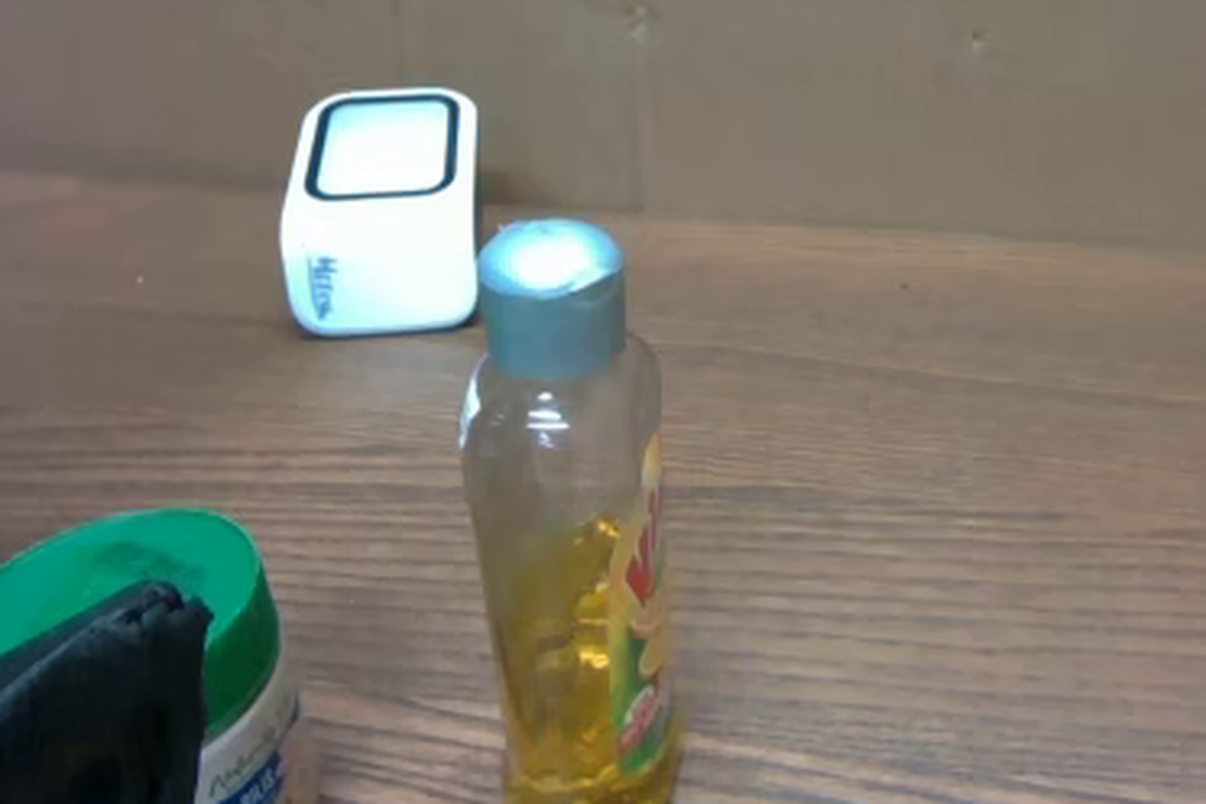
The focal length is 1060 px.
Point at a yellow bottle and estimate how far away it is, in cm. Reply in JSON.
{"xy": [559, 410], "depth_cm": 22.5}
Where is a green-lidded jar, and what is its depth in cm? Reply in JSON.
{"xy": [186, 549], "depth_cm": 25.3}
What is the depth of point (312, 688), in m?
0.319
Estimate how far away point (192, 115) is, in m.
0.686
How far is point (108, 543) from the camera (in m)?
0.255
